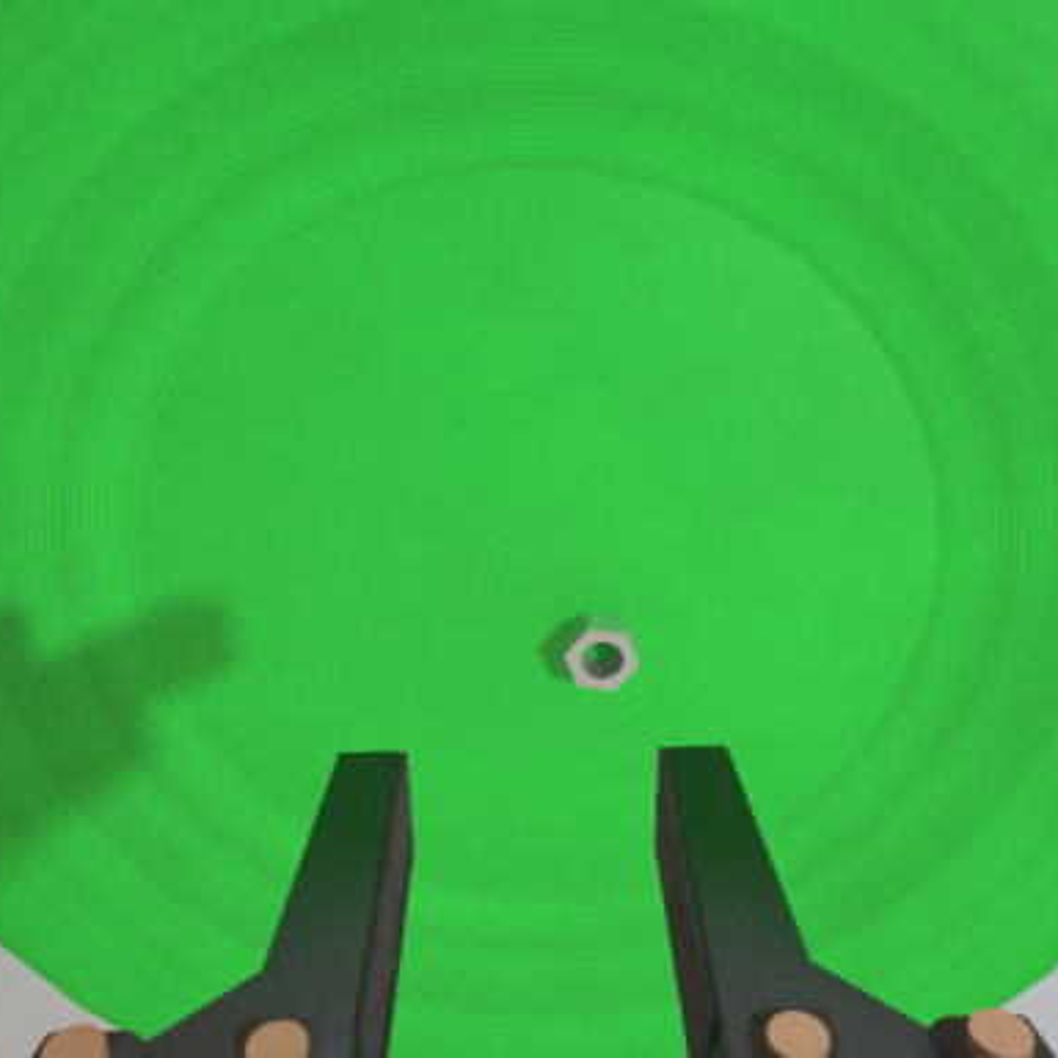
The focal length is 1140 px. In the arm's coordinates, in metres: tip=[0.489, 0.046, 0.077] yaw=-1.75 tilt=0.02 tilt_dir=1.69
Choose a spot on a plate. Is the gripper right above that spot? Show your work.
Plate: pixel (505, 409)
Spot straight below the gripper: (539, 477)
Offset right in the image ≈ -0.005 m
Offset up in the image ≈ 0.013 m
Image right, in the arm's axes = (cos(yaw), sin(yaw)) = (cos(-1.75), sin(-1.75)) = (-0.178, -0.984)
Image up, in the arm's axes = (-sin(yaw), cos(yaw)) = (0.984, -0.178)
Move = offset right · image right + offset up · image up = -0.005 · (-0.178, -0.984) + 0.013 · (0.984, -0.178) = (0.014, 0.003) m
Target = tip + move = (0.489, 0.046) + (0.014, 0.003) = (0.503, 0.049) m
Length of the move = √(0.014² + 0.003²) = 0.014 m
Lined up (within 0.02 m)? 0.014 < 0.02, so yes
